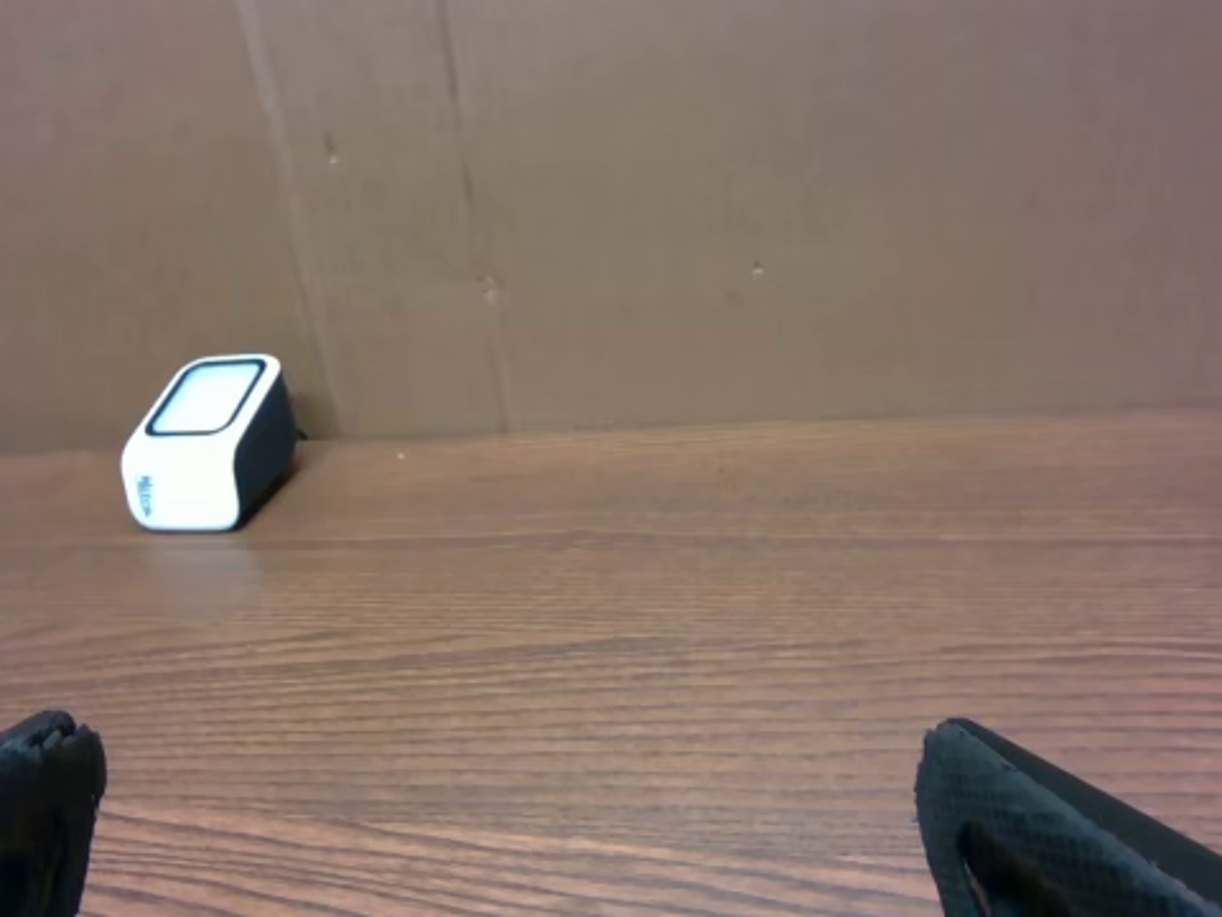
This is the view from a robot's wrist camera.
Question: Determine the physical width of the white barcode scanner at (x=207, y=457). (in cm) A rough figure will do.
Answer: 11 centimeters.

